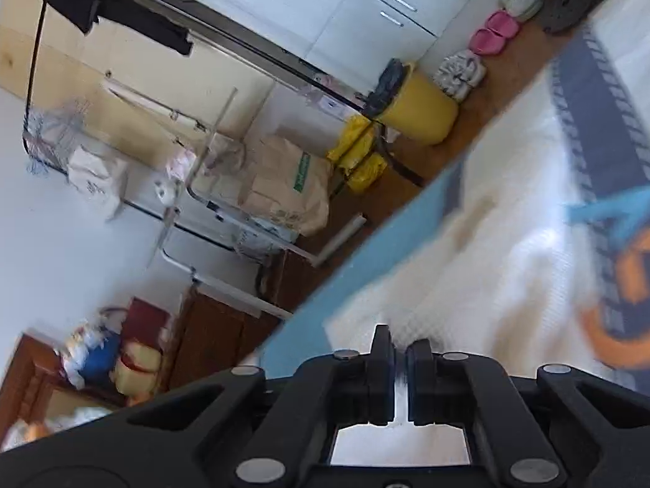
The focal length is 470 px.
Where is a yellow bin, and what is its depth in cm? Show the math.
Location: (421, 112)
Edge pixels: (404, 134), (435, 86)
Size in pixels = √((435 - 404)² + (134 - 86)²) = 57 px
True size ≈ 18.7 cm
Depth = focal length · true size / size in pixels = 470 · 18.7 / 57 = 154.2 cm
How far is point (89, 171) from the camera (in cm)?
161.4
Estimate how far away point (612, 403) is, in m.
0.07
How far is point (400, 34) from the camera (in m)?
1.61
